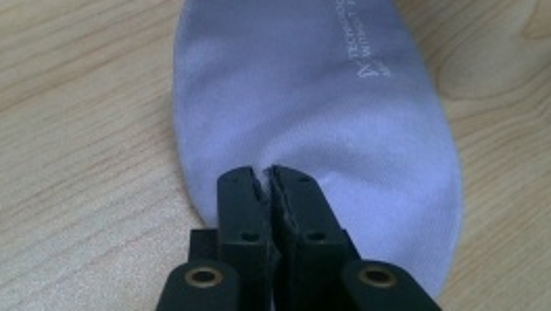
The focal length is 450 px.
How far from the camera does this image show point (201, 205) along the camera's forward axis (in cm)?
10.7

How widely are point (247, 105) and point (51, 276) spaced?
0.062 metres

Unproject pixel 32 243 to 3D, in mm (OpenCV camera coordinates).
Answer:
(-59, 21, 103)

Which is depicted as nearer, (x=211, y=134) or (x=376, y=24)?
(x=211, y=134)

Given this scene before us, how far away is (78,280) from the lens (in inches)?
4.01

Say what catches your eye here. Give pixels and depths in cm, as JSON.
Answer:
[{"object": "sock", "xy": [316, 86], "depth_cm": 11.6}]

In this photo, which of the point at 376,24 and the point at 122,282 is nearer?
the point at 122,282

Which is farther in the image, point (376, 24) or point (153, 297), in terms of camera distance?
point (376, 24)

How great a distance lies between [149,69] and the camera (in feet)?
0.424

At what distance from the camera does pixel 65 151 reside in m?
0.114

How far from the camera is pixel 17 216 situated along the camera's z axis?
0.104m

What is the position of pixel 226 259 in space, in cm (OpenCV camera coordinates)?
(-0.8, 1.7, 7.4)

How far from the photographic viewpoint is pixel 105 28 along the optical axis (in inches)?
5.17

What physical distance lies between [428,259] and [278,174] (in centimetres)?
3.9

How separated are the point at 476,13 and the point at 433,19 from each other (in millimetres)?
17

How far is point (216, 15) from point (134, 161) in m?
0.043

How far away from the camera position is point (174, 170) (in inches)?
4.53

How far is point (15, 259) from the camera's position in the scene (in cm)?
10.0
